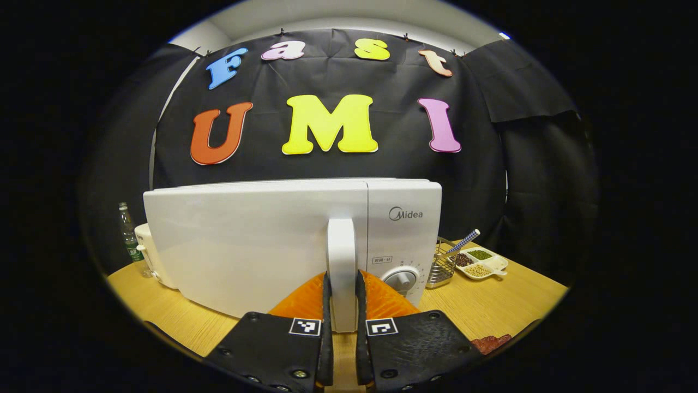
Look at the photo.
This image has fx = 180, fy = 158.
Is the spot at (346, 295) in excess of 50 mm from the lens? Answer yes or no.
Yes.
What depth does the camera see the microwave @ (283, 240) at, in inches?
Roughly 5.3 in from the viewpoint.
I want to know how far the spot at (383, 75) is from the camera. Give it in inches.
22.1 in.
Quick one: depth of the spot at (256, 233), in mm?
132 mm, roughly.
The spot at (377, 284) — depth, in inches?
The depth is 4.3 in.
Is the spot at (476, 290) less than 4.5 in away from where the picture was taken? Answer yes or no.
No.
